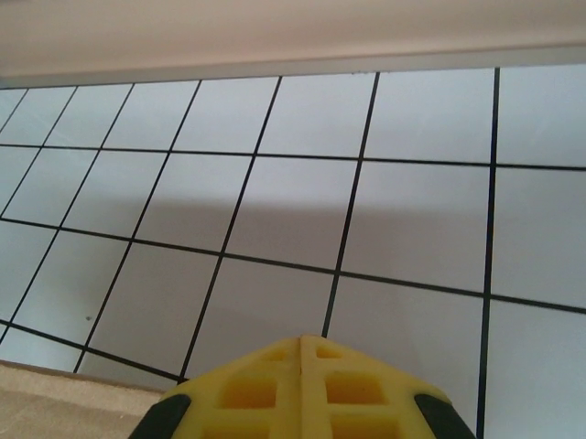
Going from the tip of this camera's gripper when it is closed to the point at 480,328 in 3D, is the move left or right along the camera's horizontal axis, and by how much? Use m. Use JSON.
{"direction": "right", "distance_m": 0.116}

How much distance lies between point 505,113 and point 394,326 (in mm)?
190

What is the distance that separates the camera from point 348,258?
0.270 meters

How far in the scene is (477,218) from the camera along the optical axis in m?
0.255

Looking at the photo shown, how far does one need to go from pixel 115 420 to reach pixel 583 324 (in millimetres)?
322

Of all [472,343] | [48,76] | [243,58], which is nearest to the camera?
[472,343]

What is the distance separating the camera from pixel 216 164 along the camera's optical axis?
349mm

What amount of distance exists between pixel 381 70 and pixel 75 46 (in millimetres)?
404

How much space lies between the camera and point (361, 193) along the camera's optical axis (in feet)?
0.952

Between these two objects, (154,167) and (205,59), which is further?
(205,59)

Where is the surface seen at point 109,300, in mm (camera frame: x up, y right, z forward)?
(-68, -162, 318)

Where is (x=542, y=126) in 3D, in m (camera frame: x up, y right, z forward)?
(0.073, 0.188, 0.269)

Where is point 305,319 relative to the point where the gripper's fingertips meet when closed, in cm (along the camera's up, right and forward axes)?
(-3.5, 0.7, 16.7)

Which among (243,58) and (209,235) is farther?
(243,58)

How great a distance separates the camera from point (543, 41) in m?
0.300

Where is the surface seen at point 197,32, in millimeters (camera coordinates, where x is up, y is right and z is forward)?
(213, -106, 400)

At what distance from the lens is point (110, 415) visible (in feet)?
0.891

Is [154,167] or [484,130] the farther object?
[154,167]

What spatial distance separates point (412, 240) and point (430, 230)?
15mm

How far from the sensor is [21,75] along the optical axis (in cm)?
55.0

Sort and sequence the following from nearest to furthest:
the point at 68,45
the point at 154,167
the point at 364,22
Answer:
the point at 364,22, the point at 154,167, the point at 68,45

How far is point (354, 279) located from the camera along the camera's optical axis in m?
0.262

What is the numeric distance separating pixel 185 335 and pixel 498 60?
1.133 ft

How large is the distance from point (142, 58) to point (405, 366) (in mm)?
461

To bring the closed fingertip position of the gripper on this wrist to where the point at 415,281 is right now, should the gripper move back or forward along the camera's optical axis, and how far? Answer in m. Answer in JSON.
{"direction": "forward", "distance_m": 0.156}

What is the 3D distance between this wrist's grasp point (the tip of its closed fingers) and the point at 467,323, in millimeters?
177

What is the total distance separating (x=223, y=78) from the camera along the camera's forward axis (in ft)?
1.322
